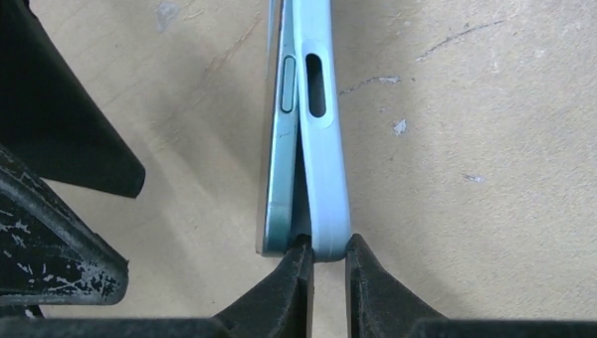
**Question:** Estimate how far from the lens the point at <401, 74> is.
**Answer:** 18.4cm

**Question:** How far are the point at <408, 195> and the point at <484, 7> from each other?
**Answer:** 8.2cm

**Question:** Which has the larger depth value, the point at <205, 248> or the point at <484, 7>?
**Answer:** The point at <205, 248>

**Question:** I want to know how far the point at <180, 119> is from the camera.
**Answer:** 23.7cm

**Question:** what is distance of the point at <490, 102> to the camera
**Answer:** 16.6cm

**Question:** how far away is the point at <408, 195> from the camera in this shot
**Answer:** 17.6cm

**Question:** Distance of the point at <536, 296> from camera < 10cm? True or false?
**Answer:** False

